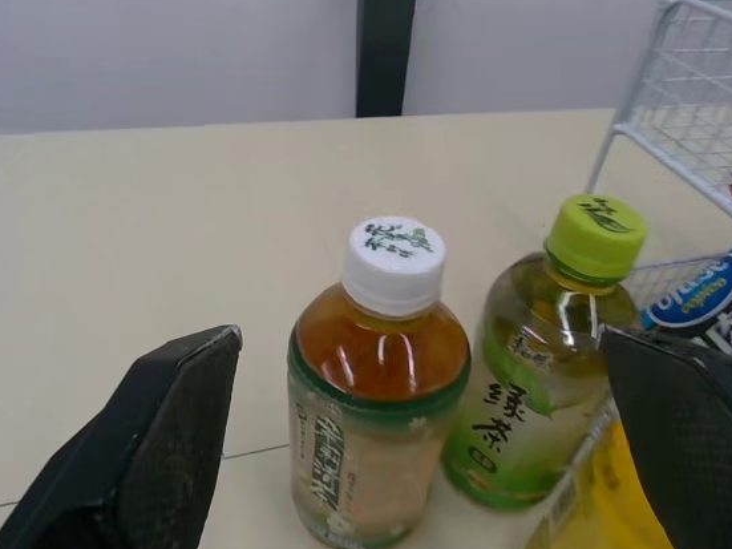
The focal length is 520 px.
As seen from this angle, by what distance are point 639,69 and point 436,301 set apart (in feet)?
0.49

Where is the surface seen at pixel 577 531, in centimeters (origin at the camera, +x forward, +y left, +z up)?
(17.1, -7.1, -8.6)

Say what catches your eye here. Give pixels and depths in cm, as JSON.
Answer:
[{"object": "brown-tea bottle", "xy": [377, 384], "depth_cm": 16.3}]

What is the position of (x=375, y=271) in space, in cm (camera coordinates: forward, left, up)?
(15.1, -0.3, 0.1)

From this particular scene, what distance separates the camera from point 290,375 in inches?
7.09

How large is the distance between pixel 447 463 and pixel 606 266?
0.442 feet

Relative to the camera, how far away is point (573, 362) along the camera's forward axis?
0.608ft

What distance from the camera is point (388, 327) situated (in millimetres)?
163

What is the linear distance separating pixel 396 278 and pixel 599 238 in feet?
0.23

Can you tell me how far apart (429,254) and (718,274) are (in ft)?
0.66

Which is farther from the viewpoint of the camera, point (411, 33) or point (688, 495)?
point (411, 33)

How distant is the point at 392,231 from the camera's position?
0.16 meters

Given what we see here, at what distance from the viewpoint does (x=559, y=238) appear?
7.10 inches

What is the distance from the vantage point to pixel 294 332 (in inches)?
7.17

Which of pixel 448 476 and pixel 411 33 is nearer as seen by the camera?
pixel 448 476

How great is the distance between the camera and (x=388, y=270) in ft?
0.49

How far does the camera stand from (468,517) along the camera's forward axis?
0.810 ft

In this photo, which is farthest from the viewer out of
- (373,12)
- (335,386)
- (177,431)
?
(373,12)
